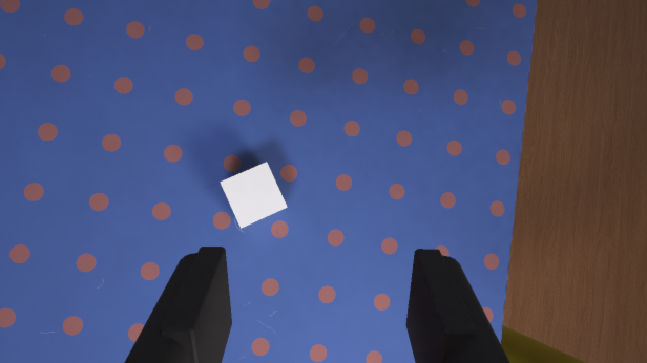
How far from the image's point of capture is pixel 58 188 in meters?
0.25

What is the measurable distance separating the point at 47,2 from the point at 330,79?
0.18 m

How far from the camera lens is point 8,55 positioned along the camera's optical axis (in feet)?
0.82

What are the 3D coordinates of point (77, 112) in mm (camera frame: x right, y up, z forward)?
(-146, 41, 252)

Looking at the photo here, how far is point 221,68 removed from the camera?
267mm

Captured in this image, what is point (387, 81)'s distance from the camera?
28.3 cm

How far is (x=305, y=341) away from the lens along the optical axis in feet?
0.86

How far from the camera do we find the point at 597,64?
113.5 centimetres

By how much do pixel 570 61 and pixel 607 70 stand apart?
11.0 centimetres

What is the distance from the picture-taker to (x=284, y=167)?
268 mm

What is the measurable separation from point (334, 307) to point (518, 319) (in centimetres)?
94.4

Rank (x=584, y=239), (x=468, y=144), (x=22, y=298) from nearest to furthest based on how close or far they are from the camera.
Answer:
(x=22, y=298) < (x=468, y=144) < (x=584, y=239)

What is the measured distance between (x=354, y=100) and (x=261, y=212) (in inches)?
3.91

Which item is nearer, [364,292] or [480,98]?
[364,292]

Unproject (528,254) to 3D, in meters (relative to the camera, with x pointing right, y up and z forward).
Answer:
(0.513, -0.183, 1.060)

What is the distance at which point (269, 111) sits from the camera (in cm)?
27.0

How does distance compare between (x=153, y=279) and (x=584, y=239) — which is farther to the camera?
(x=584, y=239)

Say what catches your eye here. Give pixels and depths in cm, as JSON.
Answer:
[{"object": "block", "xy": [253, 194], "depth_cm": 23.6}]
